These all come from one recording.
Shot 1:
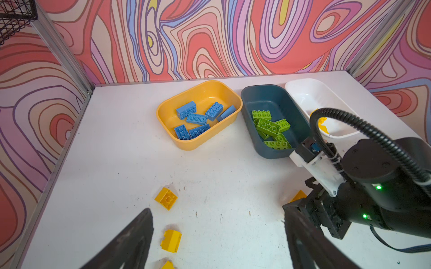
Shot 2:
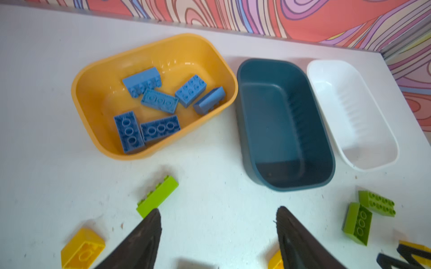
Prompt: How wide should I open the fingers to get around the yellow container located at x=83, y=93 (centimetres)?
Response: about 16.9 centimeters

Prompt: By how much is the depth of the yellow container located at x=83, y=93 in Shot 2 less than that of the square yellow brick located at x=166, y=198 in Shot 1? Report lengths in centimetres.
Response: 10.5 centimeters

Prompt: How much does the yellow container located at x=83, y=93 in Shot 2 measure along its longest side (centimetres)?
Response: about 24.7 centimeters

